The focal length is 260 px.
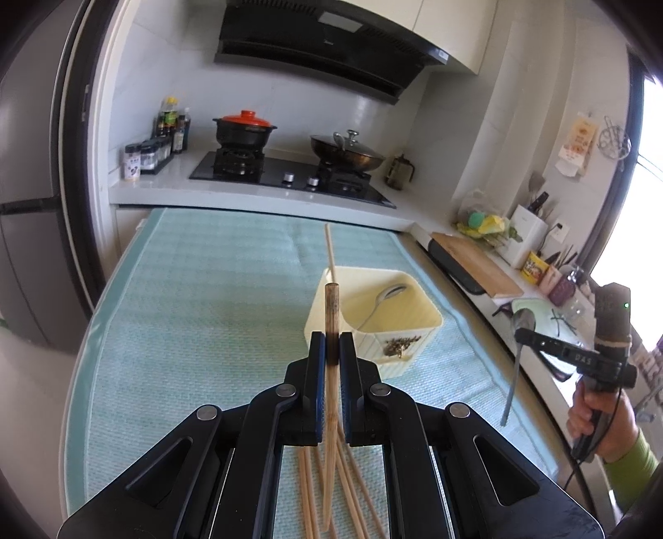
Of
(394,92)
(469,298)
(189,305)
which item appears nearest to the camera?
(189,305)

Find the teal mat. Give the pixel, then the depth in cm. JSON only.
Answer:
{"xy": [199, 315], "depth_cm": 37.4}

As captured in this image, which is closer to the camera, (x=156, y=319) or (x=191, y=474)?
(x=191, y=474)

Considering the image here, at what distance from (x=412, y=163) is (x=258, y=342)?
121.3 cm

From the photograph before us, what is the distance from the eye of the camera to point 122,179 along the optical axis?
55.1 centimetres

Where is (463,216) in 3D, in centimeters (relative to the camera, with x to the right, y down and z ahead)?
(57.8, -24.9, 98.0)

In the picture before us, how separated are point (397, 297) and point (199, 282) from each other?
1.159 ft

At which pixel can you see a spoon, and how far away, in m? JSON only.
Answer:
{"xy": [392, 291], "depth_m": 0.400}

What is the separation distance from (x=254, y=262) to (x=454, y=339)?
470 millimetres

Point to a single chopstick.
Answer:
(330, 253)

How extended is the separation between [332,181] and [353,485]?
0.950 metres

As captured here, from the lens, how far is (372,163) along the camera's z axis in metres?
0.927

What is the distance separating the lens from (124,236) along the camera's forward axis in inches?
24.00

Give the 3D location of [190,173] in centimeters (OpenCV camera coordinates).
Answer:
(-44.3, -32.2, 69.0)

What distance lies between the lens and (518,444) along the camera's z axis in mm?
296

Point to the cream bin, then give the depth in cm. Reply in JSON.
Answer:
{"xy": [398, 332], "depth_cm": 29.3}

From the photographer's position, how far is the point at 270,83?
0.906 m

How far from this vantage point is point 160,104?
0.710 metres

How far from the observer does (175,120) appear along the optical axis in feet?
2.566

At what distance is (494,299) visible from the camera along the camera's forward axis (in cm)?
57.1

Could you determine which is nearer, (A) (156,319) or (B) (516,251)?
(A) (156,319)
